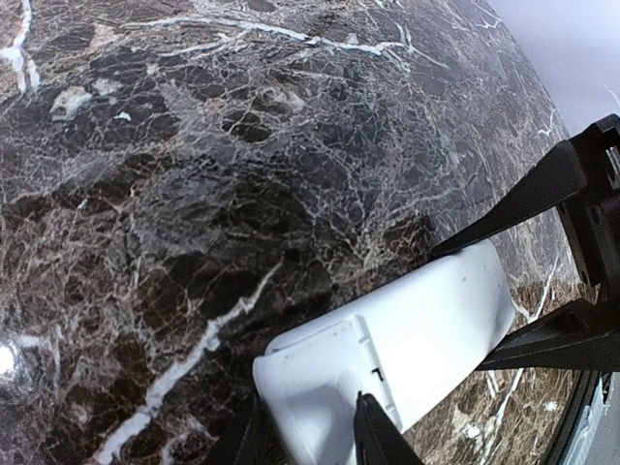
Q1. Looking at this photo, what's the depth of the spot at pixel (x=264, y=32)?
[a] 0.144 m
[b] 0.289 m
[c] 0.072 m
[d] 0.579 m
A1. a

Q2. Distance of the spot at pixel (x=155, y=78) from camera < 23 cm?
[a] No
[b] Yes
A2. b

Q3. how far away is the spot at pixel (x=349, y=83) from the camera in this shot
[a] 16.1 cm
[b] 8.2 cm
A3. a

